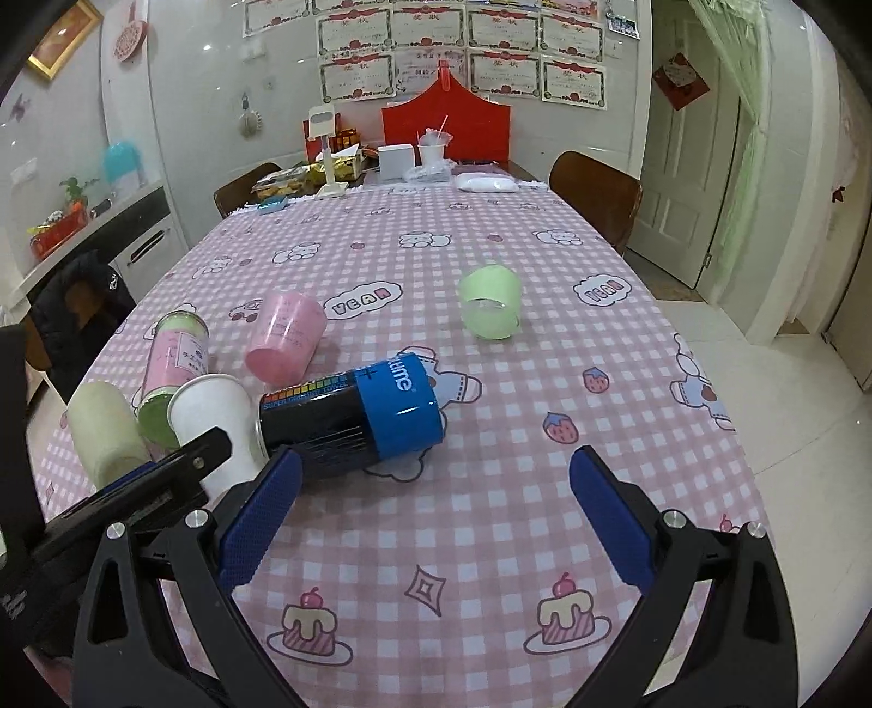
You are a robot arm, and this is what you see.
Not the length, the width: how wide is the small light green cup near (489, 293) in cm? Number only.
5.4
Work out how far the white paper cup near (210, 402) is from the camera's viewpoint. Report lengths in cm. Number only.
18.9
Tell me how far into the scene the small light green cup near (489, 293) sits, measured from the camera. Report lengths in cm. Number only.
29.1
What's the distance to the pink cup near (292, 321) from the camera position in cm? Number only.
27.2
